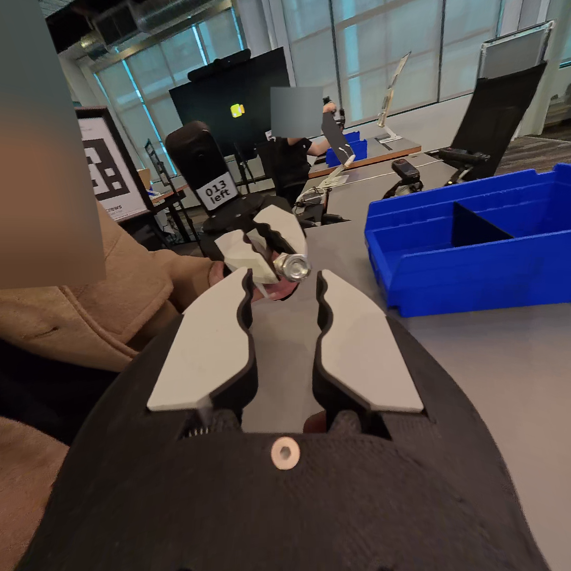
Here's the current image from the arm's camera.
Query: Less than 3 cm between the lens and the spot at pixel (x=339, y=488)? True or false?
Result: false
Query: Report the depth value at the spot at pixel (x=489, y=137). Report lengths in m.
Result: Roughly 0.927 m from the viewpoint.
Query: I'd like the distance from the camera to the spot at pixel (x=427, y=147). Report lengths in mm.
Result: About 4277 mm from the camera.
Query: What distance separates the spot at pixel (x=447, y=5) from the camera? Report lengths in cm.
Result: 340.8 cm.
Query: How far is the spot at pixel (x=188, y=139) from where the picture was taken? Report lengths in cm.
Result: Around 21.1 cm.
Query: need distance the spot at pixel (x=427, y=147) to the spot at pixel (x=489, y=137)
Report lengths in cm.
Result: That's roughly 421.9 cm.
